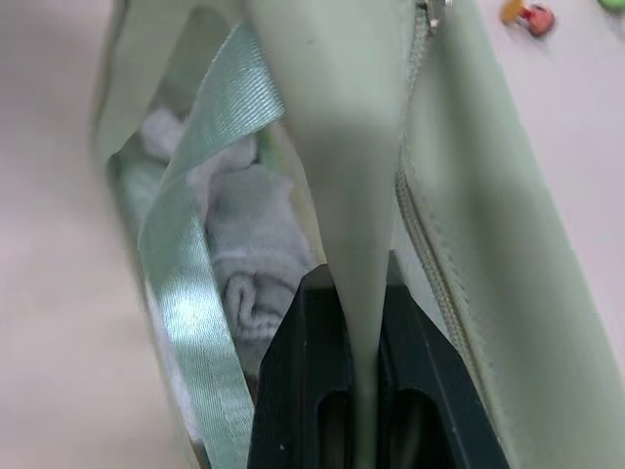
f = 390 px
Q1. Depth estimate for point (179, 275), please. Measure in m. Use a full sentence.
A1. Measured from the camera, point (179, 275) is 0.112 m away.

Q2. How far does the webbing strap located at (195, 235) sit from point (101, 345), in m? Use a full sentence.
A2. distance from point (101, 345) to the webbing strap located at (195, 235) is roughly 0.095 m

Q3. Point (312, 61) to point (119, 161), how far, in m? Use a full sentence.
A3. The Euclidean distance from point (312, 61) to point (119, 161) measures 0.128 m.

